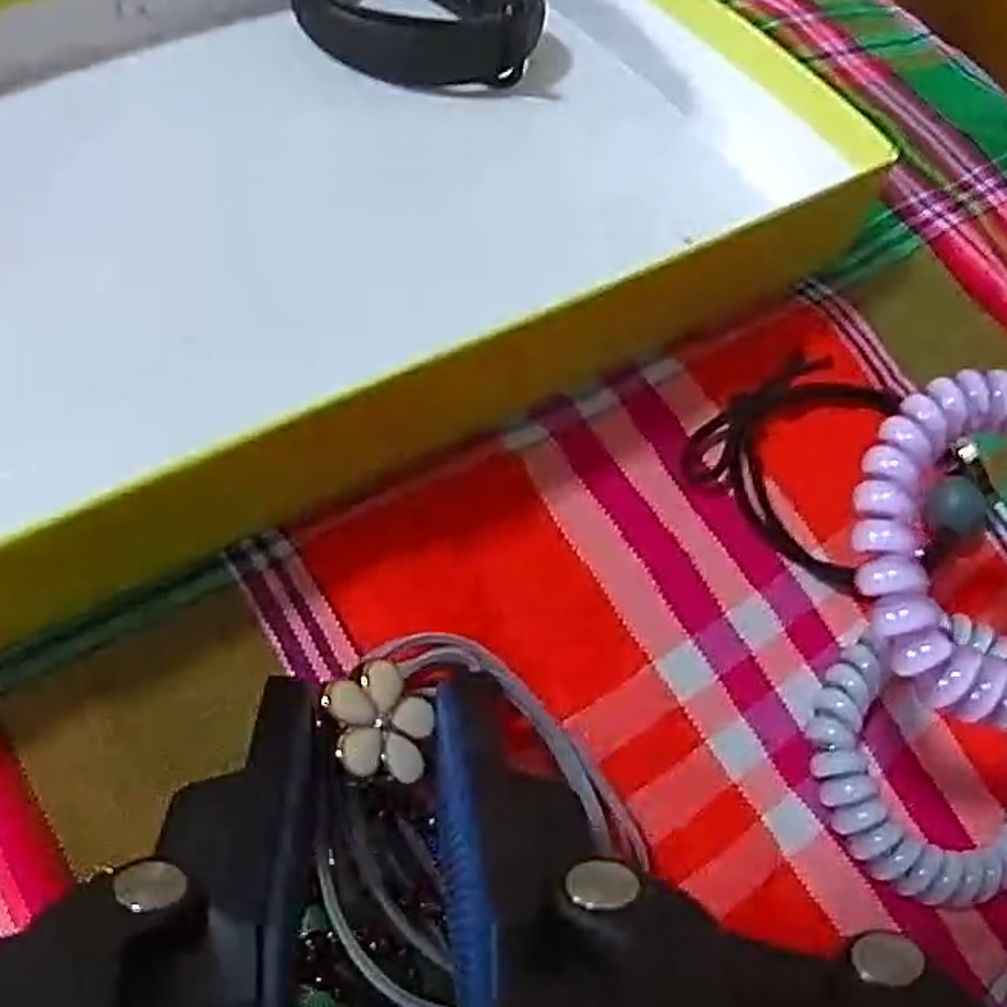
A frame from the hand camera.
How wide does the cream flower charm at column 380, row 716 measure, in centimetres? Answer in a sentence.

To grasp the cream flower charm at column 380, row 716, the gripper must open about 1.2cm.

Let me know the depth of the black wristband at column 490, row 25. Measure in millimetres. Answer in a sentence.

The black wristband at column 490, row 25 has a depth from the camera of 211mm.

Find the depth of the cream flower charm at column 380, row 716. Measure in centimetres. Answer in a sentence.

The cream flower charm at column 380, row 716 has a depth from the camera of 11.7cm.

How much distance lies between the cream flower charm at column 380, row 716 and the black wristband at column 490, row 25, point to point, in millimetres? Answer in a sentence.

Between the cream flower charm at column 380, row 716 and the black wristband at column 490, row 25, the distance is 170mm.

